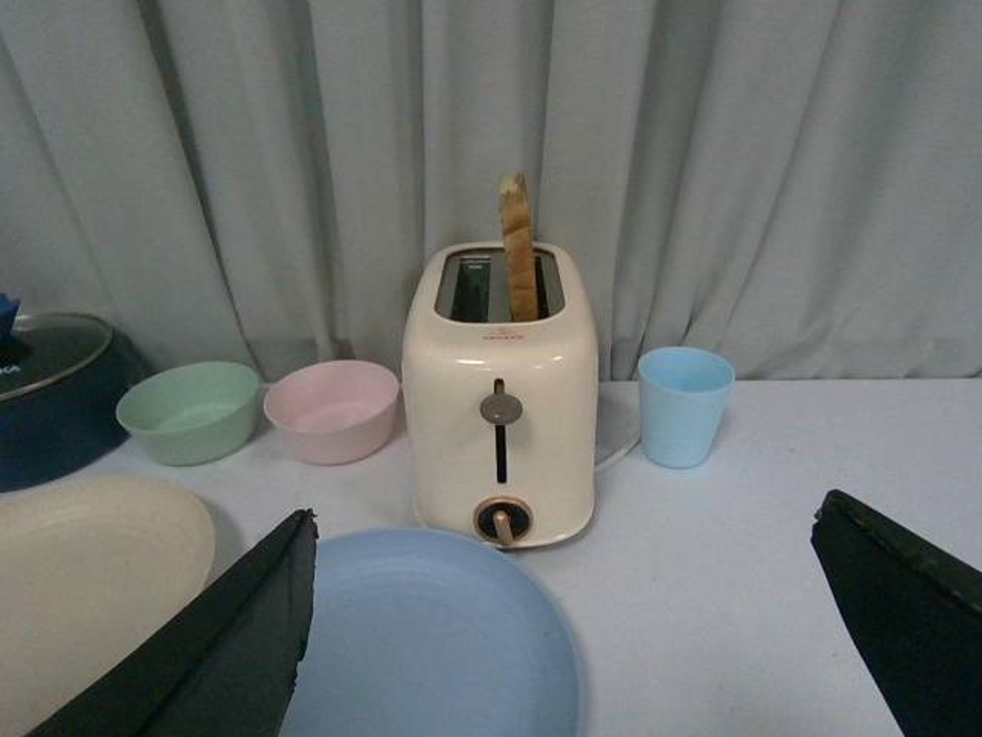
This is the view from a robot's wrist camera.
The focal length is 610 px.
### Teleop here, how wide is the toaster so I can set the jaws? Answer in metres.
My estimate is 0.121 metres.

### Depth comparison between the cream plate at <103, 556> and the toaster: which is farther?
That would be the cream plate.

### What's the camera depth reading for the light blue plate at <438, 641>? Answer in metres.
Roughly 0.369 metres.

